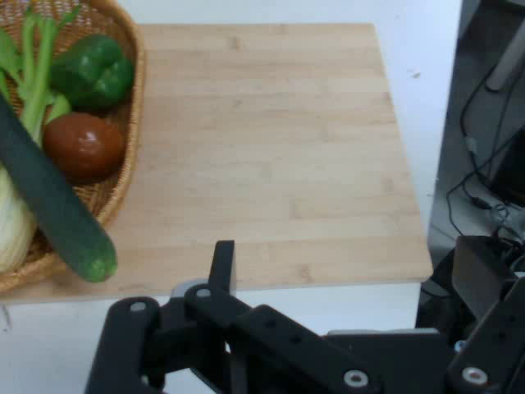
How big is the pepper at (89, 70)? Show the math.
Actual size ≈ 7.0 cm
Edge pixels: (71, 47), (115, 104)
Apparent size = √((115 - 71)² + (104 - 47)²) = 72 px
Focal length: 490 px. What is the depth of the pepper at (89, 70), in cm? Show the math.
Distance from the camera = focal length × actual size / apparent size = 490 × 7.0 / 72 = 47.6 cm
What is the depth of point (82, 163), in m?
0.475
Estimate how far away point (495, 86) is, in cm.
181.3
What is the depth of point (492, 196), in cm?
163.0
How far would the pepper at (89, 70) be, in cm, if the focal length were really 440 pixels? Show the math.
Distance from the camera = focal length × actual size / apparent size = 440 × 7.0 / 72 = 42.8 cm
